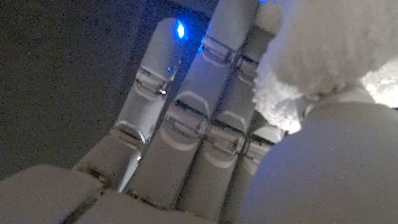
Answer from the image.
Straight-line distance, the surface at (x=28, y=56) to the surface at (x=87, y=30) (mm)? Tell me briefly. Best guess: 103 mm.
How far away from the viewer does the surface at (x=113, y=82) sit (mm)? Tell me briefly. 462 mm or so.
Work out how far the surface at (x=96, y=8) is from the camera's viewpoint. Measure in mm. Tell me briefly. Approximately 447 mm.
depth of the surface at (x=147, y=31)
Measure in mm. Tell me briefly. Around 446 mm.
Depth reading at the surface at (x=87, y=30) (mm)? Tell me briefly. Around 453 mm.
